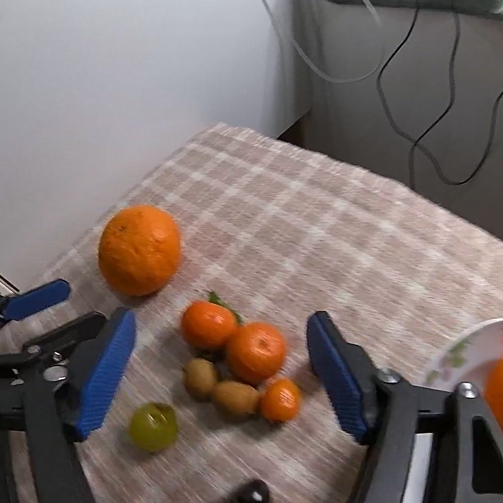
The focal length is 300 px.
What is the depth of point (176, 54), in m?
0.325
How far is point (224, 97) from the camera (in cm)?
41.4
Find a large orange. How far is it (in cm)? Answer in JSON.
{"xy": [141, 239], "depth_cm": 22.1}
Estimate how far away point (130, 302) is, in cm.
24.7
